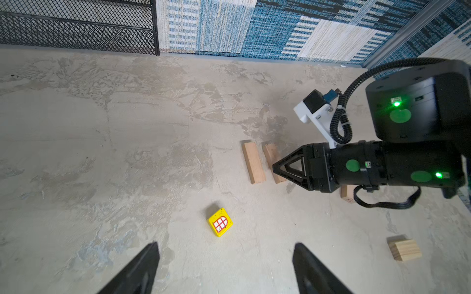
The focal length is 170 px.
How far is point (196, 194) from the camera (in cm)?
27.8
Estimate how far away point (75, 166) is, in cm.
24.9
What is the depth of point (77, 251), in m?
0.211
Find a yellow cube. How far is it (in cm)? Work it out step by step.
Position in the image: (220, 223)
Edges: (213, 214), (227, 230)
Apparent size = sqrt((227 - 213)**2 + (230 - 214)**2) = 21 px
Real size ~ 3.0 cm
Depth = focal length * real size / apparent size = 170 * 3.0 / 21 = 24.3 cm
